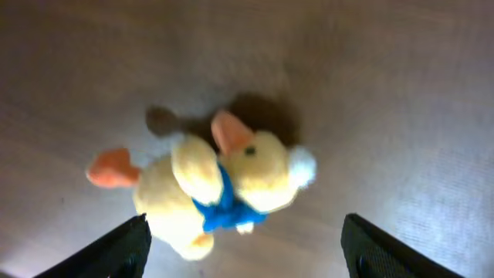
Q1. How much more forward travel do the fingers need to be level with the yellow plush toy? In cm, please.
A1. 3.5

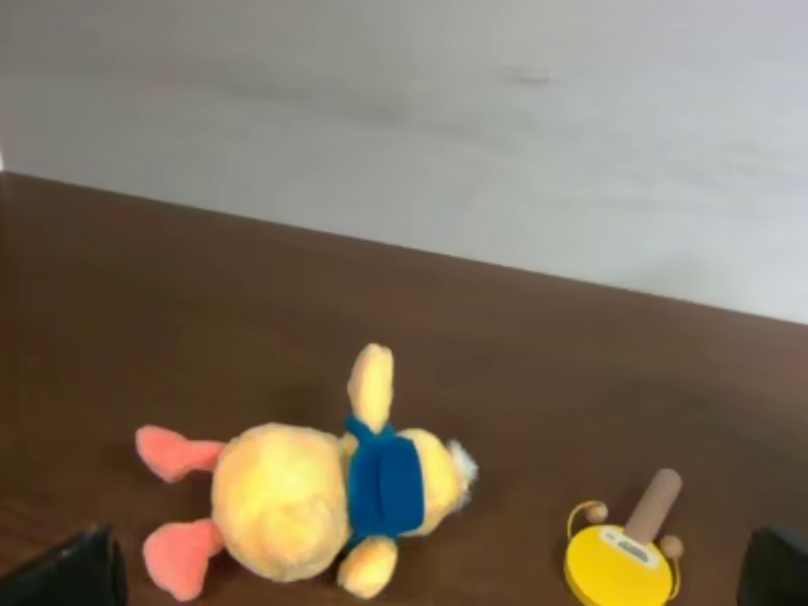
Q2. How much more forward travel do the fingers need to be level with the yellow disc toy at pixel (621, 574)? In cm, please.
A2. 15.8

